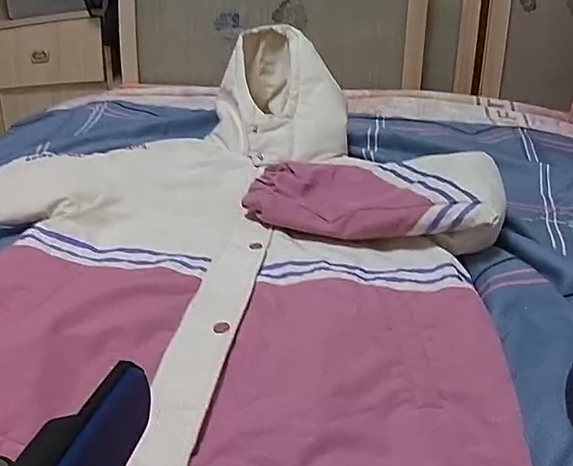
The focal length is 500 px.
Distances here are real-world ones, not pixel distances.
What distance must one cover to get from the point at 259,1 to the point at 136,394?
4.178ft

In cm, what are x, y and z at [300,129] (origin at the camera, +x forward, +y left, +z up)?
(78.9, -2.1, 16.4)

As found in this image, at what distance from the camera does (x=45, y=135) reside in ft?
3.00

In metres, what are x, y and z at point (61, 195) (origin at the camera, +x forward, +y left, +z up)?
(0.613, 0.298, 0.046)

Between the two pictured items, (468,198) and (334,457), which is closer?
(334,457)

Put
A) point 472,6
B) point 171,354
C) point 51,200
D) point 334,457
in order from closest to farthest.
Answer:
point 334,457 → point 171,354 → point 51,200 → point 472,6

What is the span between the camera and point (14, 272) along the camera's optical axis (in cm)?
48.3

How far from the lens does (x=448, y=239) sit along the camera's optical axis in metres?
0.54

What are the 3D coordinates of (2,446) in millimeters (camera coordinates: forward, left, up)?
(308, 218, -158)

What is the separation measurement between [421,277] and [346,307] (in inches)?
4.00

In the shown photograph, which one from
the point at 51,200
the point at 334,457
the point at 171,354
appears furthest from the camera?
the point at 51,200

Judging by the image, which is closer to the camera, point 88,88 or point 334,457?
point 334,457

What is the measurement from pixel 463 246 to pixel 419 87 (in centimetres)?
85.9

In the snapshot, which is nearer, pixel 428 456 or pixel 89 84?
pixel 428 456

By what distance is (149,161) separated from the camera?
0.73 m

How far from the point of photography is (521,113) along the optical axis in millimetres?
1116

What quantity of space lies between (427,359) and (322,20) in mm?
1061

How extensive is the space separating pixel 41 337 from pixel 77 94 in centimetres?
125.4

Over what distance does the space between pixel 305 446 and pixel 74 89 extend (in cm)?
143.5

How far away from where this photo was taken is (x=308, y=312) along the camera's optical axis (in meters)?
0.46

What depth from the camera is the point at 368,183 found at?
2.074ft

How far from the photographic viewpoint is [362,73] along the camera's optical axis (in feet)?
4.22

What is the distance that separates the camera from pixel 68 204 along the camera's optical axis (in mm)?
603
